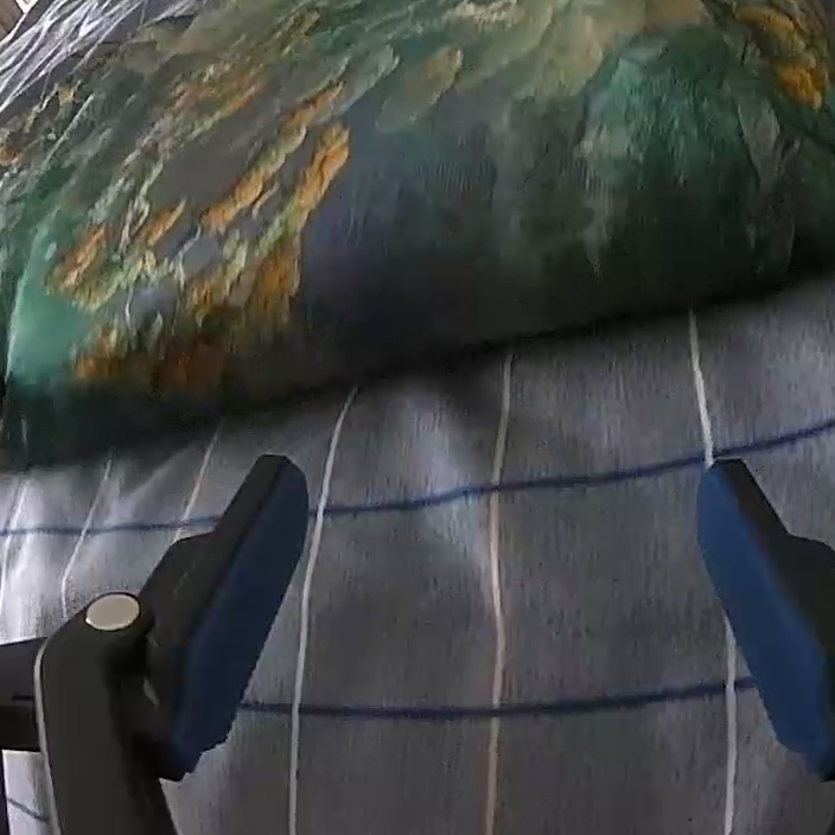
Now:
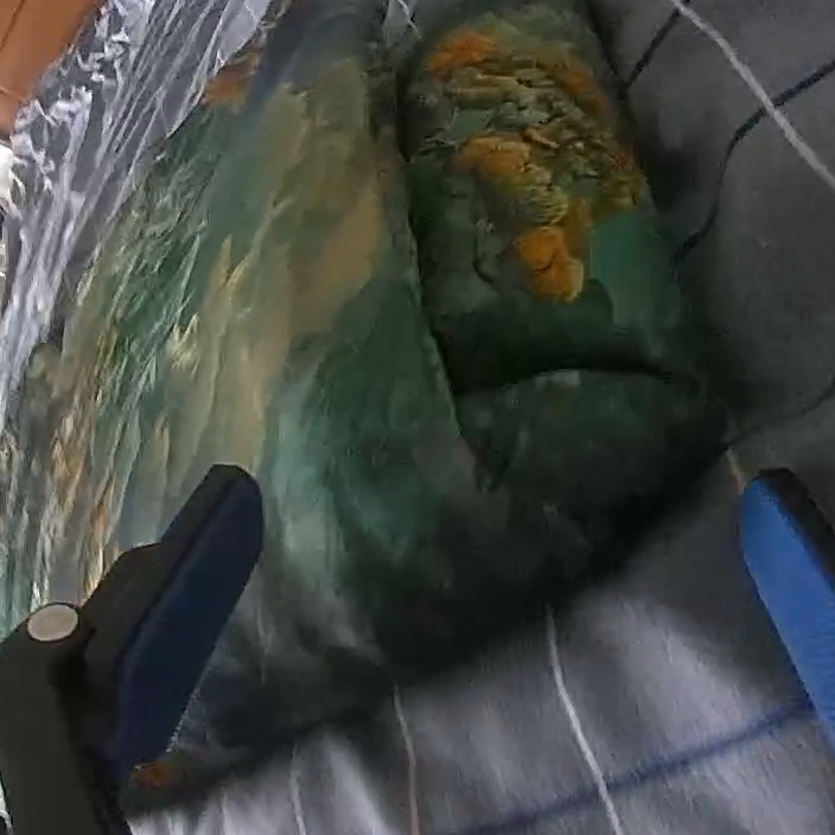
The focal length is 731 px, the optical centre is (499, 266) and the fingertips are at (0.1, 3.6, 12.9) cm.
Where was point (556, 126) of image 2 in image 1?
[810, 24]
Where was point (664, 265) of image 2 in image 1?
out of view
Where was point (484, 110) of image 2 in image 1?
out of view
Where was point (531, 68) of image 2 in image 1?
out of view
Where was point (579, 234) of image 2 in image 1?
[820, 81]
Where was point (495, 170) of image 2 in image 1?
[768, 26]
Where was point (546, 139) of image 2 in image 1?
[803, 27]
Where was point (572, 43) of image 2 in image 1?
out of view
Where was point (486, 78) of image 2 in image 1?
out of view
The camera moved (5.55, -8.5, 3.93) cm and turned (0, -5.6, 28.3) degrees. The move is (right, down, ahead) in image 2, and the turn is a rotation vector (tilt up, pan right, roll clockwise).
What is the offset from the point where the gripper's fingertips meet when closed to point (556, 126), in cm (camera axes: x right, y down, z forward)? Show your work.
In image 1: (810, 24)
Lens distortion: too large to triangulate
Depth by eye ≈ 15.6 cm
Right of the camera = (x - centre x) · depth / focal length = (556 - 499) · 15.6 / 731 = 1.2 cm
Down from the camera = (y - centre y) · depth / focal length = (126 - 266) · 15.6 / 731 = -3.0 cm
From the fingertips = (right, down, depth) - fingertips = (1.2, -3.0, 15.6) - (0.1, 3.6, 12.9) = (1.1, -6.6, 2.7) cm
Between the fingers? no
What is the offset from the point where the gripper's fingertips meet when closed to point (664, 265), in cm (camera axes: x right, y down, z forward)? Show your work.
In image 1: out of view, so can't triangulate
Depth by eye ≈ 13.7 cm
Right of the camera = (x - centre x) · depth / focal length = (664 - 499) · 13.7 / 731 = 3.1 cm
Down from the camera = (y - centre y) · depth / focal length = (265 - 266) · 13.7 / 731 = 0.0 cm
From the fingertips = (right, down, depth) - fingertips = (3.1, 0.0, 13.7) - (0.1, 3.6, 12.9) = (3.0, -3.6, 0.8) cm
Between the fingers? no
